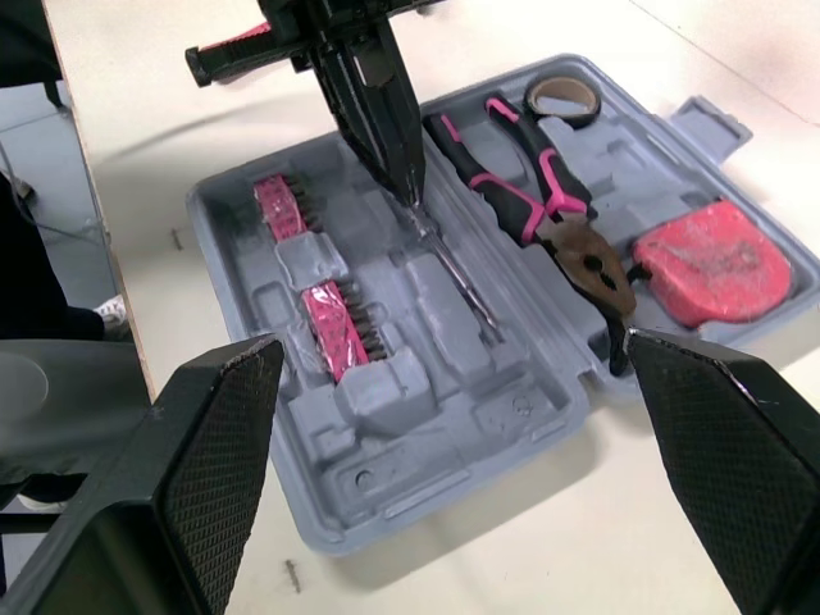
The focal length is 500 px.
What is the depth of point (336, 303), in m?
0.226
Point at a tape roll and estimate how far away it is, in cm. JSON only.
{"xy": [561, 96], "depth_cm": 29.6}
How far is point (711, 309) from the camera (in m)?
0.208
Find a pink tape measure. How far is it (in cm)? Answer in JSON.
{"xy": [710, 263], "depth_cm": 21.9}
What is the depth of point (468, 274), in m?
0.229
